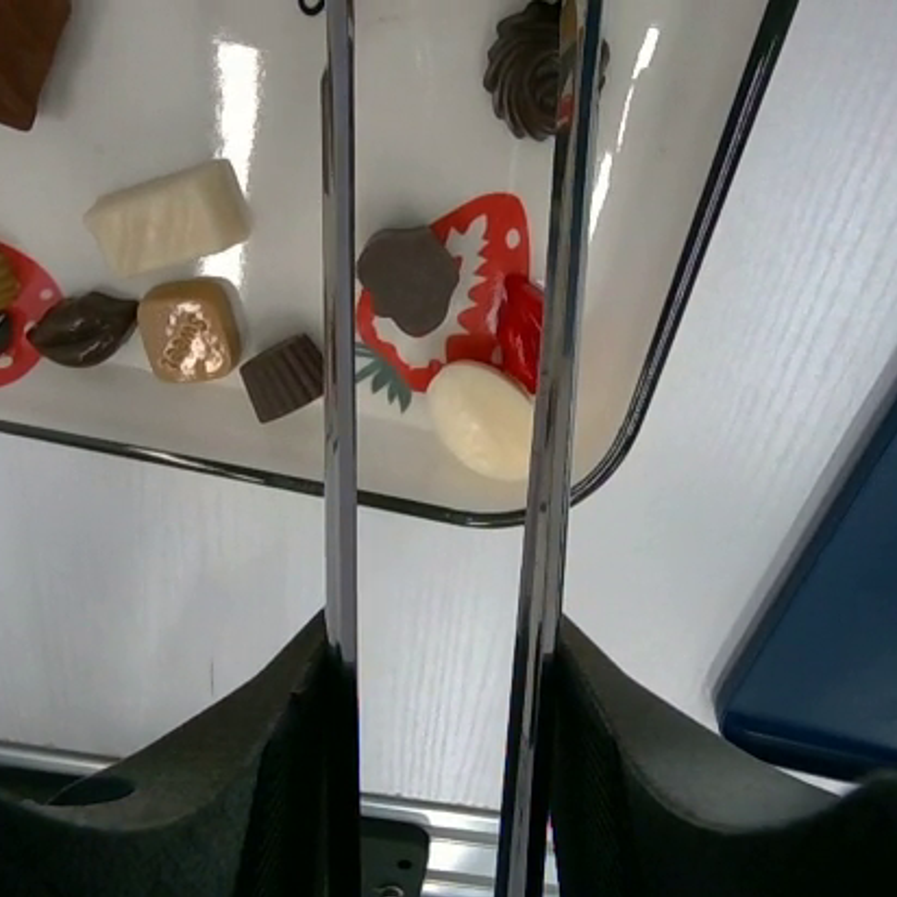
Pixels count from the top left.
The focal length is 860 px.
<question>Based on the image, should the gripper go left or right to retreat from the white oval chocolate at x=486, y=419?</question>
<answer>left</answer>
<question>Direction to move the white tray at x=636, y=218 so it's aligned with the gripper (right/left, image frame)?</question>
<answer>left</answer>
<question>On screen, must the white oval chocolate at x=486, y=419 move down or up to reach the white tray at x=636, y=218?</question>
<answer>up</answer>
<question>Would the fingertips undershoot the level of the white tray at x=636, y=218 were the gripper moved 20 centimetres forward along its axis?</question>
<answer>no</answer>
